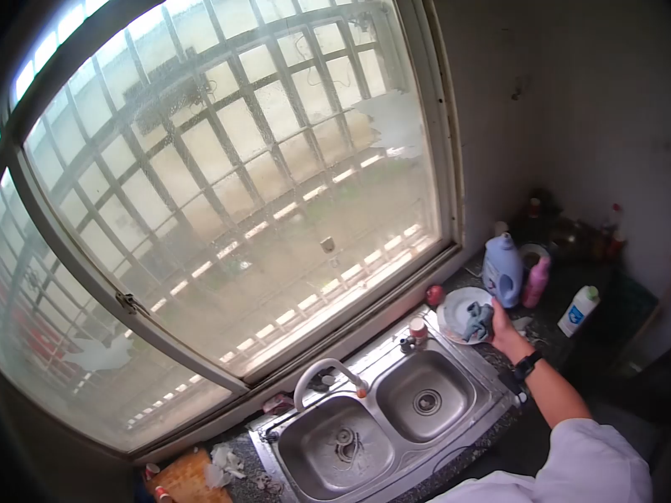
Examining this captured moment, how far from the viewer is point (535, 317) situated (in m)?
0.696

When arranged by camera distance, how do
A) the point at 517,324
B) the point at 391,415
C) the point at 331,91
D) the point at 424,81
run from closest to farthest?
the point at 424,81, the point at 331,91, the point at 517,324, the point at 391,415

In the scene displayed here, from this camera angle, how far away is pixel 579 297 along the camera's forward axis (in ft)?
1.652

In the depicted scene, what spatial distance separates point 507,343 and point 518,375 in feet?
0.253

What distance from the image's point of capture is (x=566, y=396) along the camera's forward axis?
26.0 cm

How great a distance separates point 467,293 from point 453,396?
0.402 meters

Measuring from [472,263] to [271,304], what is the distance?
0.809 meters

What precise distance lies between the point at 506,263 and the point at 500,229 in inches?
12.24

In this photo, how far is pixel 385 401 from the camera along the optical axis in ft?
2.835

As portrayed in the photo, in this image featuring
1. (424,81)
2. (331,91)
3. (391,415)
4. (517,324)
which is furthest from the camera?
(391,415)

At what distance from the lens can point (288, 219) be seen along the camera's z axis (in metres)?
0.780

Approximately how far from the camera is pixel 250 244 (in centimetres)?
77.1

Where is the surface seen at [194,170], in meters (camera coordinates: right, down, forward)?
(-0.366, -0.206, 0.565)

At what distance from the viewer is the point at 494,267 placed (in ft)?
2.436

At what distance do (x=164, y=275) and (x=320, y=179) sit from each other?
0.583 meters

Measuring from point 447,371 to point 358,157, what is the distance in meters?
0.837

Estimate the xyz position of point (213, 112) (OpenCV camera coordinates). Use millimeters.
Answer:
(-310, -336, 514)

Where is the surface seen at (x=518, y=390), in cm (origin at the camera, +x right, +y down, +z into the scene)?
(37.4, 29.5, 38.0)

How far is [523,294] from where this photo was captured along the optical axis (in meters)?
0.715

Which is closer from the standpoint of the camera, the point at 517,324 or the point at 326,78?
the point at 326,78

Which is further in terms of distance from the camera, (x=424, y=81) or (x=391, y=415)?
(x=391, y=415)

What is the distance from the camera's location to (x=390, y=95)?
2.028ft

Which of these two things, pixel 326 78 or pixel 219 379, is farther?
pixel 219 379
